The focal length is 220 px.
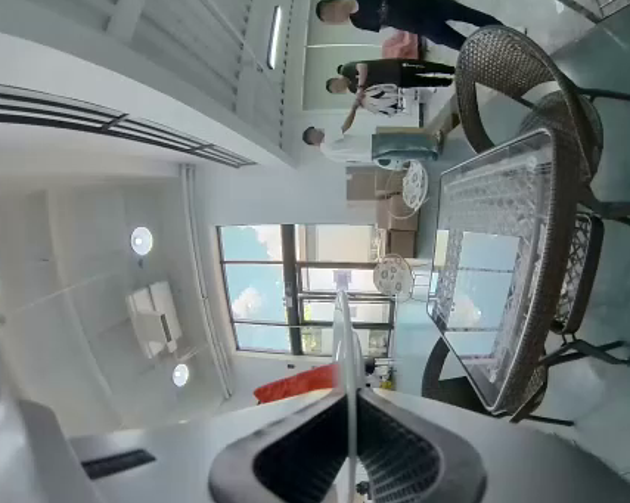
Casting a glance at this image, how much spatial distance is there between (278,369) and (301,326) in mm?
1345

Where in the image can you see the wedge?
[298, 382]

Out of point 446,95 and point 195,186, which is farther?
point 195,186

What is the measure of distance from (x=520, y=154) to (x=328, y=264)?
4.62 m

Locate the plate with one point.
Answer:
(344, 348)

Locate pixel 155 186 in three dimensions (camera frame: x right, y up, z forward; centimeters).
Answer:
(-330.4, 137.7, 426.2)

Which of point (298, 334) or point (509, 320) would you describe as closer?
point (509, 320)

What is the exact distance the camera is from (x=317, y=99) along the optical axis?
13.834 ft

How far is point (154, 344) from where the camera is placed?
3739 millimetres

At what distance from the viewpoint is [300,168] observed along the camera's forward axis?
14.572 feet

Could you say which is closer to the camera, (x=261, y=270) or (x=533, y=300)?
(x=533, y=300)

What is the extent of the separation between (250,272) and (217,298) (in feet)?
3.36

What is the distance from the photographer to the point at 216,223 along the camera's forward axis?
16.314 feet

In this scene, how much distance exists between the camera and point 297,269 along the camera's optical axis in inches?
199.55

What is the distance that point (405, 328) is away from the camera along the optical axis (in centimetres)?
375.9

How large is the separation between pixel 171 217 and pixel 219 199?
1097mm

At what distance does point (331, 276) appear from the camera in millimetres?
4955

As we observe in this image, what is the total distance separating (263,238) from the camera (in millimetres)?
5070

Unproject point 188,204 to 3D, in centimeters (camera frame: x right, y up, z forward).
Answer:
(-268.9, 102.3, 457.6)
